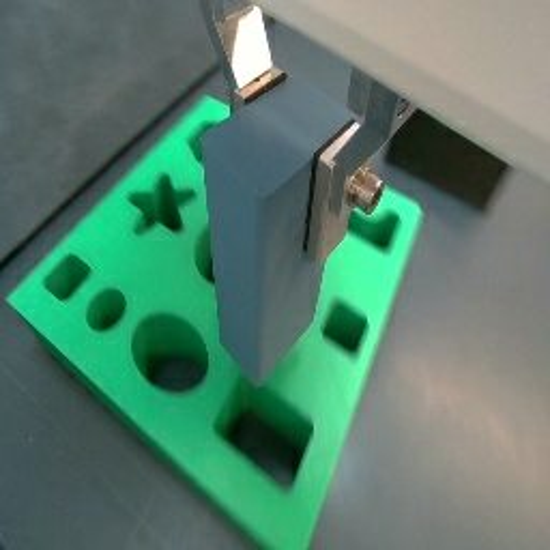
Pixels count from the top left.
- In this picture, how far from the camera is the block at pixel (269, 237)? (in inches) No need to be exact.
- about 5 inches
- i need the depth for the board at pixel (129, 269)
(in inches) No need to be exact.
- about 10 inches
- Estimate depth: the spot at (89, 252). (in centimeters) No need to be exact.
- about 25 centimeters
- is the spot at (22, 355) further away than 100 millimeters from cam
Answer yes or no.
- yes
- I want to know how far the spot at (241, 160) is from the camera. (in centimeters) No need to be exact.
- about 11 centimeters
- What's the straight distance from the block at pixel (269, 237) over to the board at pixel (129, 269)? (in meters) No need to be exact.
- about 0.17 meters
